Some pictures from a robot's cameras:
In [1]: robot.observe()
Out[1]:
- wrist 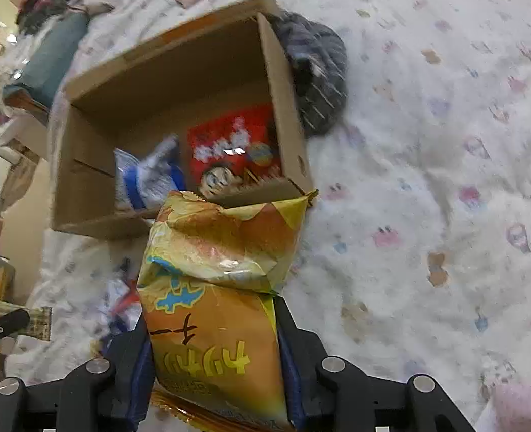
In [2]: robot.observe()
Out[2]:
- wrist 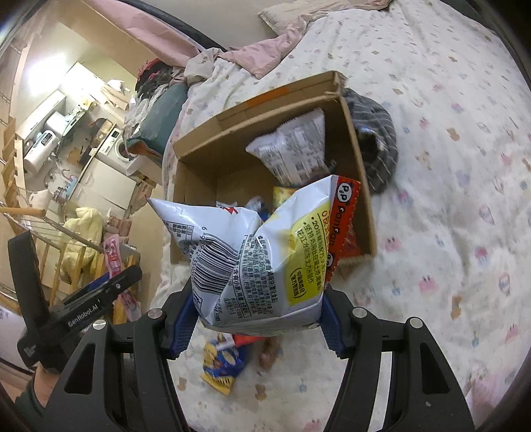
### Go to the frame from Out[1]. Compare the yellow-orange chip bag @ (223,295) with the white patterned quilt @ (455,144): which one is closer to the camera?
That would be the yellow-orange chip bag.

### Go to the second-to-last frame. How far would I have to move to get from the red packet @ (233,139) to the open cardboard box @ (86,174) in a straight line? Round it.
I get 21 centimeters.

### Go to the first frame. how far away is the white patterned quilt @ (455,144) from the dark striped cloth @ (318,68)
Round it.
roughly 16 centimeters

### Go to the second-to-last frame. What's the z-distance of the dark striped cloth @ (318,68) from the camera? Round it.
The depth is 30 centimeters.

